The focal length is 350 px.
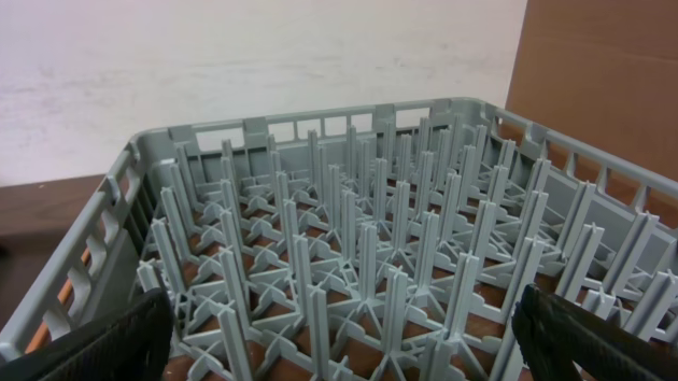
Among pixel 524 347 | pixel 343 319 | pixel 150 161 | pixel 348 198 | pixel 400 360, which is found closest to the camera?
pixel 524 347

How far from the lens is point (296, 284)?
312mm

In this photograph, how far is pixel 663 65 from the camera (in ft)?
1.423

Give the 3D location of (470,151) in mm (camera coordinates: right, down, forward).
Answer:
(163, -49, 431)

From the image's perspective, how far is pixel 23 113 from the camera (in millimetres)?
483

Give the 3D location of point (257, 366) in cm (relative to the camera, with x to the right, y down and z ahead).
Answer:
(-5.9, 12.8, 25.3)

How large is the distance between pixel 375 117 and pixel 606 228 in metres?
0.308

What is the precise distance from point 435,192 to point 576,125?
0.292 metres

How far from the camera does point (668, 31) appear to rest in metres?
0.425

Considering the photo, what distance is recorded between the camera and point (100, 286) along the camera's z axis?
10.26 inches

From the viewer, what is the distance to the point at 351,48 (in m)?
0.576

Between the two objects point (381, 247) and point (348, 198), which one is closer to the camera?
point (348, 198)

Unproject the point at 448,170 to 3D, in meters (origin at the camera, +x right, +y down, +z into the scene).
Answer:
(0.162, -0.030, 0.518)

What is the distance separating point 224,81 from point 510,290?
480 mm

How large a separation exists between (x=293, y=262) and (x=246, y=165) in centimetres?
20.7

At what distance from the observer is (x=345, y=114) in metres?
0.500

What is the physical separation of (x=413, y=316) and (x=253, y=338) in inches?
5.12

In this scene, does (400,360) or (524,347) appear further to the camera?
(400,360)

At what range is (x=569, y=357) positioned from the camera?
7.0 centimetres

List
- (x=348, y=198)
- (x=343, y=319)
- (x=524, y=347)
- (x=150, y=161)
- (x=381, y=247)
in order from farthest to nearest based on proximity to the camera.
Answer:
(x=150, y=161) → (x=381, y=247) → (x=348, y=198) → (x=343, y=319) → (x=524, y=347)

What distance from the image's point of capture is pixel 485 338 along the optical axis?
267 mm

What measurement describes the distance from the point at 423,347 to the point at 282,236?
0.594 ft

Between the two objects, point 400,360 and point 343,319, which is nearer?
point 400,360
